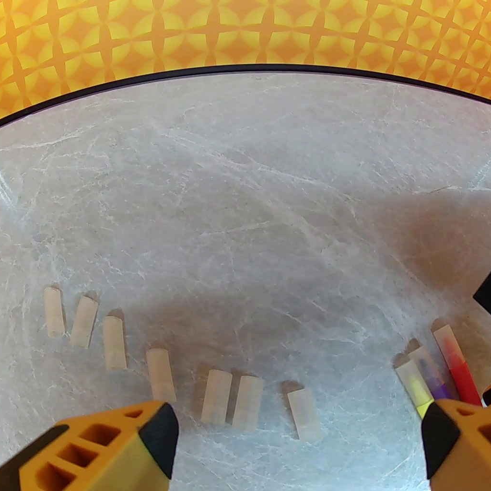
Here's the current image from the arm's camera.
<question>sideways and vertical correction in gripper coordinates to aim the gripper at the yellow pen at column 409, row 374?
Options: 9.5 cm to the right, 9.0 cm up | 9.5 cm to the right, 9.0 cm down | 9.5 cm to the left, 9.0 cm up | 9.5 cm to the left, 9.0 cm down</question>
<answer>9.5 cm to the right, 9.0 cm down</answer>
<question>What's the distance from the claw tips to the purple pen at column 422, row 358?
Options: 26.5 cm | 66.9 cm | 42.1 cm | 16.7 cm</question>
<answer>16.7 cm</answer>
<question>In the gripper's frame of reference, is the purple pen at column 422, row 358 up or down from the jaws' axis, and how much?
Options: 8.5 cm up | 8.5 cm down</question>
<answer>8.5 cm down</answer>
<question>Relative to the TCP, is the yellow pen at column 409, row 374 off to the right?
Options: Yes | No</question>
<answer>Yes</answer>
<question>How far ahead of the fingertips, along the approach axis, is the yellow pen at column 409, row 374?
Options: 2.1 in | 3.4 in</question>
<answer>3.4 in</answer>
